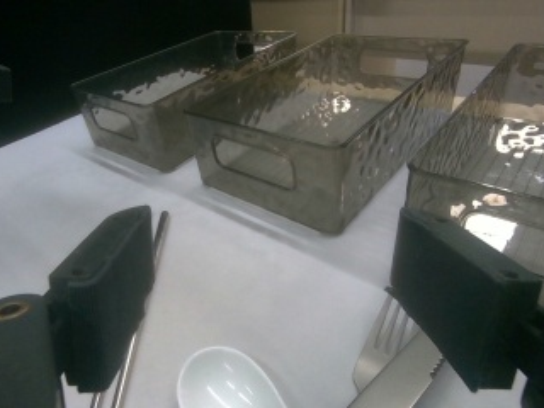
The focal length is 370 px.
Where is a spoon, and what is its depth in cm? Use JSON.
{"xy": [223, 381], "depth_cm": 20.1}
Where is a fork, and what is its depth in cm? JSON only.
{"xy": [396, 328], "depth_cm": 21.1}
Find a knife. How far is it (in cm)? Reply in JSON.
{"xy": [398, 386], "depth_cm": 17.1}
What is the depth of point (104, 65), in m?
0.626
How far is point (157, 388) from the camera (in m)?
0.202
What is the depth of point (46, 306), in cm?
6.7
